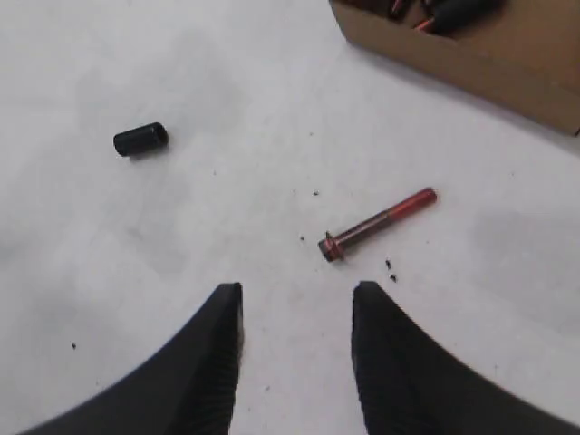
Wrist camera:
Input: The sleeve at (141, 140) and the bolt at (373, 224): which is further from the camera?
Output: The sleeve.
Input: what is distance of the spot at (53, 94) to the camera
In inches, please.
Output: Approx. 14.7in.
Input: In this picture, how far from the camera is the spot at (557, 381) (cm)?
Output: Approx. 23.0cm.
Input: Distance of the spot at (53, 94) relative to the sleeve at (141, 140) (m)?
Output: Approx. 0.120m.
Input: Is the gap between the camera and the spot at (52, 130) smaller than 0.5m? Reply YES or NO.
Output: YES.
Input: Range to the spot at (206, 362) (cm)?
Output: Approx. 7.7cm.
